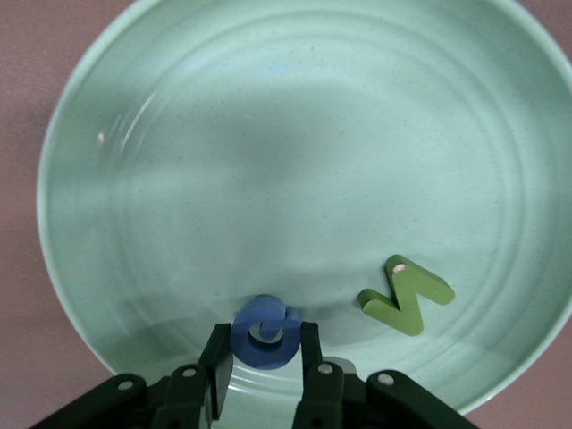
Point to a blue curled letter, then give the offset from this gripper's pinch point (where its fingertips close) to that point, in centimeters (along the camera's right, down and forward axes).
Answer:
(266, 332), offset (0.2, -1.0, -1.6)

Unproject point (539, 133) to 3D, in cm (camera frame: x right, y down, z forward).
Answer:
(8.5, -2.8, 11.6)

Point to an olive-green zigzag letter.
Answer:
(407, 295)

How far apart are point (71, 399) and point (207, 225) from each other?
0.141 m

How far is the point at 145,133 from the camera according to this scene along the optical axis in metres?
0.130

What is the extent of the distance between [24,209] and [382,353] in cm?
17.5

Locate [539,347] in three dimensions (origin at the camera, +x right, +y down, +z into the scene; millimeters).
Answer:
(98, 51, 134)

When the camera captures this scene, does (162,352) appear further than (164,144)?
Yes

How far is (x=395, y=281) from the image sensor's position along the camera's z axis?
0.145 m

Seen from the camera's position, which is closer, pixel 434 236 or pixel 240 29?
pixel 240 29

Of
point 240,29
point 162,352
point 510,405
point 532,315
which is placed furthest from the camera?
point 510,405

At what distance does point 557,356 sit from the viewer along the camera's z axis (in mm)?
167

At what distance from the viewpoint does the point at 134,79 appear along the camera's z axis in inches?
4.53

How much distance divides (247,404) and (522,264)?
5.46 inches

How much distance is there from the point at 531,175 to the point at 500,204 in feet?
0.049

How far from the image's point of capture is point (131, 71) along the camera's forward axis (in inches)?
4.41

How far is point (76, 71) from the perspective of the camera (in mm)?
102

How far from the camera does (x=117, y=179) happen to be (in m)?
0.135

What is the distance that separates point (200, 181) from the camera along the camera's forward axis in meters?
0.139
